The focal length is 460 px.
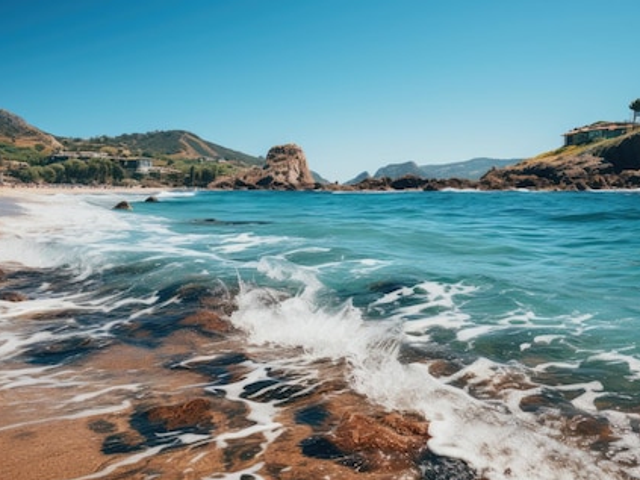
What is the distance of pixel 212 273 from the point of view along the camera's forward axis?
12136 mm

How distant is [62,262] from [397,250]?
33.2 ft

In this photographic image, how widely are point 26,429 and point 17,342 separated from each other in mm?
3170

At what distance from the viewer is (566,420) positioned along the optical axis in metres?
4.18

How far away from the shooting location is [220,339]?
281 inches

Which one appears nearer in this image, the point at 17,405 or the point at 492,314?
the point at 17,405

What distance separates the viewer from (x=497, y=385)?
508 centimetres

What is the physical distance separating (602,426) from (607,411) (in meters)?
0.43

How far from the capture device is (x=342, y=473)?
11.2 ft

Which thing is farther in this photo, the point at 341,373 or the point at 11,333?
the point at 11,333

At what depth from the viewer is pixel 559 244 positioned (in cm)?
1697

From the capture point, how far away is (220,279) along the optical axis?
11328 mm

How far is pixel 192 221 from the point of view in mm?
28329

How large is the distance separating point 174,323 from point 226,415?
3684 millimetres

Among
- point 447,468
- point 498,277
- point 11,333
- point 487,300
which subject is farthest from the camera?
point 498,277

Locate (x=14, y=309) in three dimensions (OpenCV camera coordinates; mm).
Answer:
(-5339, 1230, 8777)

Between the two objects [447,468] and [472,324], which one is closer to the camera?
[447,468]

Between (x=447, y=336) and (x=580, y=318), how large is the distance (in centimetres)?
262

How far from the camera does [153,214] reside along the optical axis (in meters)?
34.5

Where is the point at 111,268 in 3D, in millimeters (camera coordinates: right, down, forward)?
(-5429, 759, 12826)

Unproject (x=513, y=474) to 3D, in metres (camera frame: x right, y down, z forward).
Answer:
(1.44, 1.75, 3.31)

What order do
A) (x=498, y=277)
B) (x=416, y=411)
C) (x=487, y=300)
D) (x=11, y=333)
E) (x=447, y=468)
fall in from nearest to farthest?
1. (x=447, y=468)
2. (x=416, y=411)
3. (x=11, y=333)
4. (x=487, y=300)
5. (x=498, y=277)

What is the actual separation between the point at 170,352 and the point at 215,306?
2.41m
